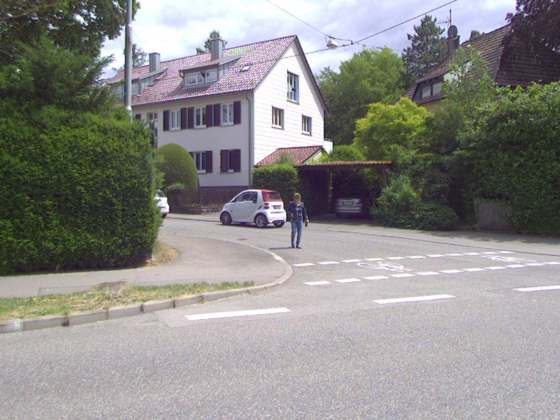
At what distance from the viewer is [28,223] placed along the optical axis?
9.08 metres

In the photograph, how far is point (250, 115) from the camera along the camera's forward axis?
29.2 m

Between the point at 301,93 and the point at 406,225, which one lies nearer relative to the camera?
the point at 406,225

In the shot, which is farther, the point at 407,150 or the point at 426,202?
the point at 407,150

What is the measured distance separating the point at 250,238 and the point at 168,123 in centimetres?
1962

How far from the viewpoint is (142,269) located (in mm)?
9701

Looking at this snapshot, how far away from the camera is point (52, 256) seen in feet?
30.5

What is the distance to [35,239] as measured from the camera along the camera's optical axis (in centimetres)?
919

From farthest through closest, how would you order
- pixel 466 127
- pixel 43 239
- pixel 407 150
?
pixel 407 150
pixel 466 127
pixel 43 239

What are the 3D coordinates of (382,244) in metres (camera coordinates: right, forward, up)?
(3.01, 14.67, -0.96)

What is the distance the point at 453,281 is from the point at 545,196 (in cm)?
1139

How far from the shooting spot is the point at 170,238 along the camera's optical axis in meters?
13.9

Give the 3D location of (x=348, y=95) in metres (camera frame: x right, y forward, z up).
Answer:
(8.08, 57.84, 13.15)

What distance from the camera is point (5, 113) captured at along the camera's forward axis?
9133 millimetres

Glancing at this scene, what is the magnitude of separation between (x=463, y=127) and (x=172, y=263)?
14226 millimetres

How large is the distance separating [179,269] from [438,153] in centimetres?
1469

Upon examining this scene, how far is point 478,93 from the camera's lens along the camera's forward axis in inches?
848

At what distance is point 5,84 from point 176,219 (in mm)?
11808

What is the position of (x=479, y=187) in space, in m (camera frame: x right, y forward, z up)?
(8.16, 20.47, 0.89)

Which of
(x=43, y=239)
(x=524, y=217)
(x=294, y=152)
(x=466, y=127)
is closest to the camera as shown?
(x=43, y=239)

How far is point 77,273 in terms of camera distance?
29.6 feet

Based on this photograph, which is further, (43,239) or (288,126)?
(288,126)

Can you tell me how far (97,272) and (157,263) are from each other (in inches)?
55.3
